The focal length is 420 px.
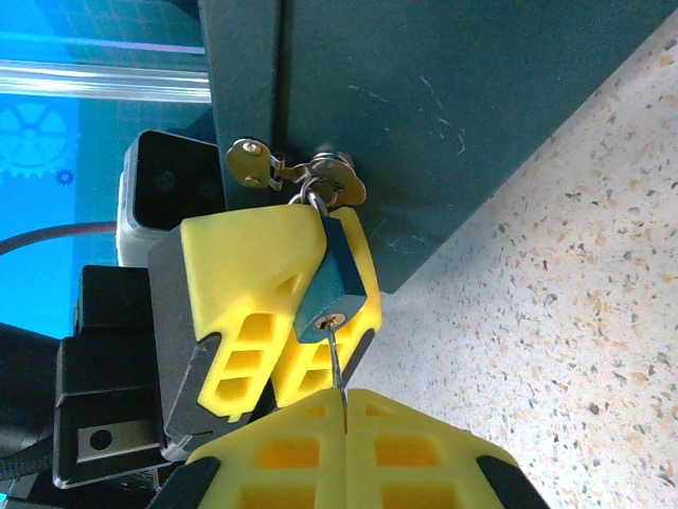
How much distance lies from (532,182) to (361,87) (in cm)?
9.3

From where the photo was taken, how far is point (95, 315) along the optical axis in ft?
0.44

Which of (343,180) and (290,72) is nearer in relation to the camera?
(290,72)

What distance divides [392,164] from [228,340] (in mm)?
60

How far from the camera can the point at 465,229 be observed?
0.659 ft

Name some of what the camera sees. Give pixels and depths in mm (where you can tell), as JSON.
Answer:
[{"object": "metal hasp", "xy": [328, 175], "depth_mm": 108}, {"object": "thin dark key", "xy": [337, 363]}, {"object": "small teal-blue padlock", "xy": [333, 295], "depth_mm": 98}, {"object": "painted tin box", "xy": [444, 95], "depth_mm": 87}]

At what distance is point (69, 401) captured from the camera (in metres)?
0.12

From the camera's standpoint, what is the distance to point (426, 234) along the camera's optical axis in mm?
140

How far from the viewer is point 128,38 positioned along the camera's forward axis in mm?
670

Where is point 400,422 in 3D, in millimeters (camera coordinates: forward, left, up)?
(75, -11, -30)

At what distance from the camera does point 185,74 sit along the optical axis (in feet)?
2.49

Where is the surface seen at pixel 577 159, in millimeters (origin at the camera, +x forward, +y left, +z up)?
(130, -75, 31)

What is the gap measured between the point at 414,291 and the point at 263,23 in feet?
0.69

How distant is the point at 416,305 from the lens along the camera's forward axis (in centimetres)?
26.2

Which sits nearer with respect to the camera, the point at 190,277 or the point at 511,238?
the point at 190,277

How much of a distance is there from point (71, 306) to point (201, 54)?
485 millimetres

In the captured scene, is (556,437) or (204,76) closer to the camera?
(556,437)

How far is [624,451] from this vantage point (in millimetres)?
115
